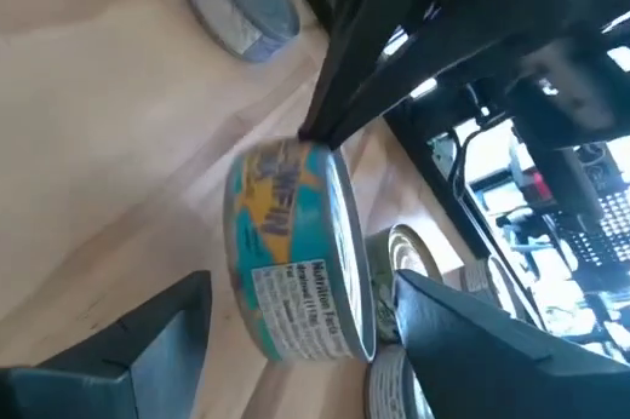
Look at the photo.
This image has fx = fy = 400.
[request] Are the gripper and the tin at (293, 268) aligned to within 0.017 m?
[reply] Yes
